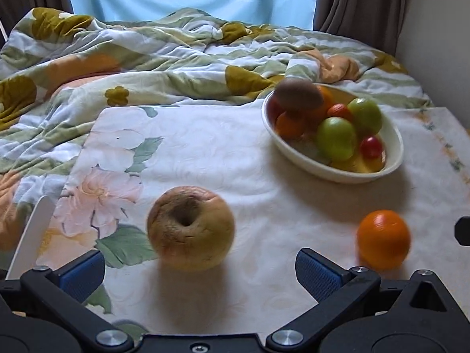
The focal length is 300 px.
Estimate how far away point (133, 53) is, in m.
0.851
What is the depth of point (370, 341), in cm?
5.3
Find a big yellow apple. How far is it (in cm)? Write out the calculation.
Position in the image: (191, 228)
Edge pixels: (146, 228), (235, 228)
Size in pixels = 235 - 146 = 89 px
Actual size ≈ 6.8 cm
Distance = focal length × actual size / size in pixels = 300 × 6.8 / 89 = 22.9 cm
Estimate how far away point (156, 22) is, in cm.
112.7
